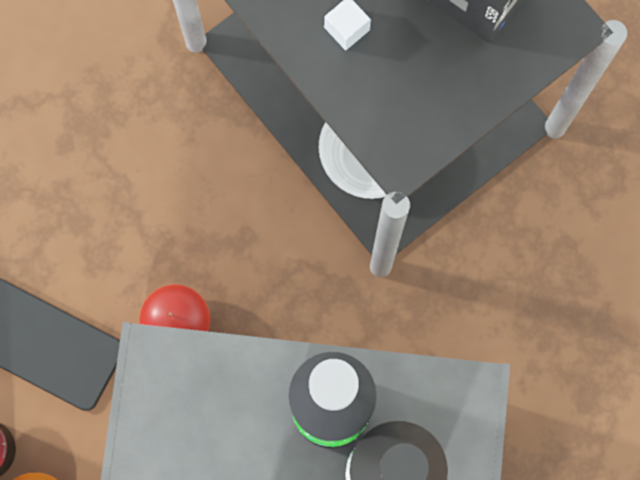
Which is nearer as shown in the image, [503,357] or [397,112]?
[397,112]

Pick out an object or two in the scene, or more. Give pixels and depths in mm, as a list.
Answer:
- block (347,23): 1081 mm

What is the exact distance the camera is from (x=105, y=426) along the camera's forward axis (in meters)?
1.331

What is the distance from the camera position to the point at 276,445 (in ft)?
3.452

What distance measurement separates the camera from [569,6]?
111.1 centimetres

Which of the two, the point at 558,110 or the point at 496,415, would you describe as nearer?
the point at 496,415

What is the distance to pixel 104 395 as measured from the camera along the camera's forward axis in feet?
4.385

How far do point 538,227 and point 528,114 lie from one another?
0.117m

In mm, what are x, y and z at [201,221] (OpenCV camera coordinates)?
(-120, -19, 1370)

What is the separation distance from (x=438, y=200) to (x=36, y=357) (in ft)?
1.409

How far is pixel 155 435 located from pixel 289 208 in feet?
1.248

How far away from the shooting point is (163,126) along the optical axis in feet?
4.557

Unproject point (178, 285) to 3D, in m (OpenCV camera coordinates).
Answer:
(-0.137, 0.044, 1.313)

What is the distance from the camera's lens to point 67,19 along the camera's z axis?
1.411 meters

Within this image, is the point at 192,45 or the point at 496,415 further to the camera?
the point at 192,45

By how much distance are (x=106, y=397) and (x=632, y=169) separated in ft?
1.894

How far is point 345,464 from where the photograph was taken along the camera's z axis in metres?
1.049

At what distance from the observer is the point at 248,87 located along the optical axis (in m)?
1.390
